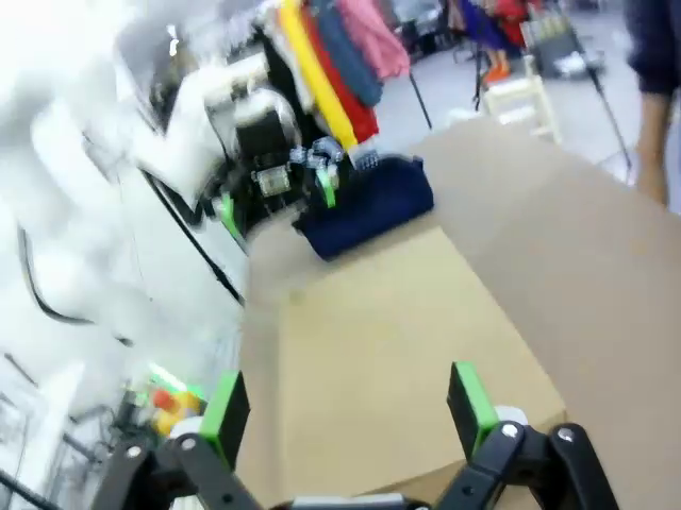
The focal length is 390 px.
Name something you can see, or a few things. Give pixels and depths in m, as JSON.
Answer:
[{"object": "lid", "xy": [395, 339], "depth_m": 0.297}]

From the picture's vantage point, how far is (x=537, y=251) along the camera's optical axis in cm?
40.6

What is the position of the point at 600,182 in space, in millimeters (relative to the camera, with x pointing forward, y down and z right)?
(433, -109, 352)

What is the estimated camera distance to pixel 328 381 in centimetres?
29.5

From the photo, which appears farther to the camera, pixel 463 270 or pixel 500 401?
pixel 463 270

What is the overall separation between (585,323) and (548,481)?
0.919 ft

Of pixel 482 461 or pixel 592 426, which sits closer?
pixel 482 461

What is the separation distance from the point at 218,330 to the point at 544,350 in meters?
0.732

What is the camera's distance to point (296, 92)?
158.9cm

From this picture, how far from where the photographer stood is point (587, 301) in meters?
0.322

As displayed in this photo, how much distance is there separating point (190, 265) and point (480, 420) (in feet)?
3.356

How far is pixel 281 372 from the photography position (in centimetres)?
32.9

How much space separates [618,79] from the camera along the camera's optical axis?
90.99 inches

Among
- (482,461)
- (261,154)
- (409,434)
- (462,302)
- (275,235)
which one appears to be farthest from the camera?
(275,235)

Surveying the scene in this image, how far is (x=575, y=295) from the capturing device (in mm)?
335

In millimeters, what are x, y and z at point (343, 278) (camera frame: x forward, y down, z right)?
(397, 17, 2)

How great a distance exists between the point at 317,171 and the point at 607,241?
326 millimetres

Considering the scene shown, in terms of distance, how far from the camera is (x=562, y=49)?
2864mm
